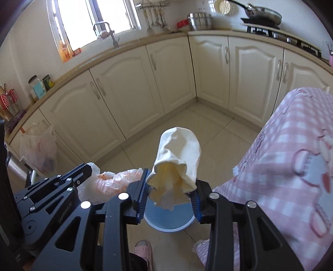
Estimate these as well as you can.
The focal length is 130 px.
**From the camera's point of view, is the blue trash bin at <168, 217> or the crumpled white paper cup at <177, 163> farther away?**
It would be the blue trash bin.

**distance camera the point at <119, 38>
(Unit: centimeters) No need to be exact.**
100 cm or so.

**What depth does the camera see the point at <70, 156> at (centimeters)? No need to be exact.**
81 cm, roughly.

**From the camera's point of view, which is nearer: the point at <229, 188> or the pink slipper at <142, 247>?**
The point at <229, 188>, by the look of it.

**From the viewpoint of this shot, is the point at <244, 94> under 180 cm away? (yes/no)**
Yes

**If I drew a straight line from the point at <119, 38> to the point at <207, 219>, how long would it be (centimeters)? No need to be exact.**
Close to 157 cm.

